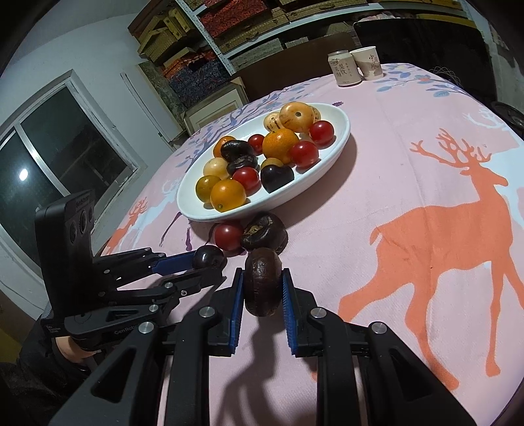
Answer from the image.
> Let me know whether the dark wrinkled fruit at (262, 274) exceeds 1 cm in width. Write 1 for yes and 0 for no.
1
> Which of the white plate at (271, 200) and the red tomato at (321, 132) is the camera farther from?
the red tomato
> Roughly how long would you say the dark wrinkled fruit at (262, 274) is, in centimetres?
around 4.1 cm
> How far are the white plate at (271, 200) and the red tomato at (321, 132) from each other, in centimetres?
around 11.9 cm
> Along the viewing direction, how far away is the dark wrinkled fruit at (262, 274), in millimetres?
around 108 mm
